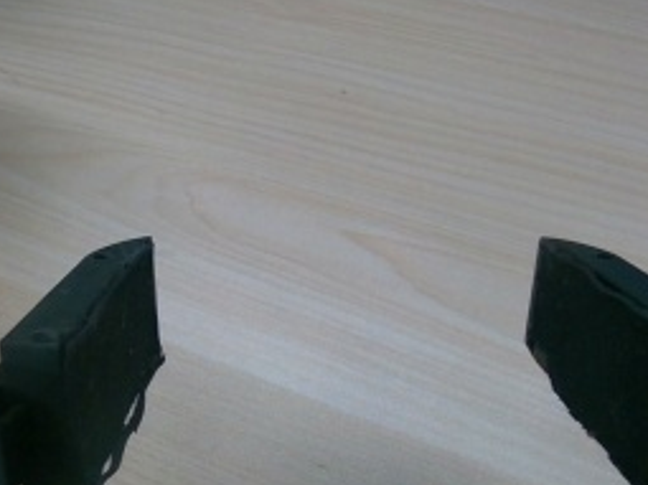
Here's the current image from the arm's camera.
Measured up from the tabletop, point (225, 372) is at 0.0 centimeters.
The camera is 16.0 centimeters above the tabletop.
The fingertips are 7.3 centimeters off the tabletop.
